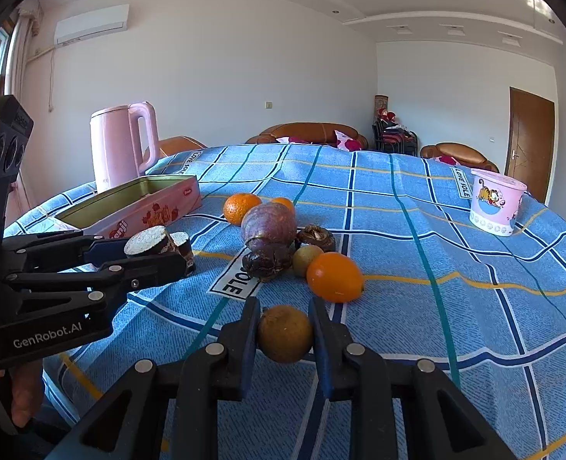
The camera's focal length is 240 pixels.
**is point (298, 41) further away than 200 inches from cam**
Nope

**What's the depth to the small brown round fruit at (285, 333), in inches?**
Roughly 3.6 inches

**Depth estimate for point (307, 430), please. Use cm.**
Roughly 7.8 centimetres

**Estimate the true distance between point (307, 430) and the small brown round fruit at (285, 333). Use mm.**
Roughly 50 millimetres

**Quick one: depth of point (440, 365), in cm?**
Roughly 9.8 centimetres

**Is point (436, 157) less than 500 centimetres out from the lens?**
Yep

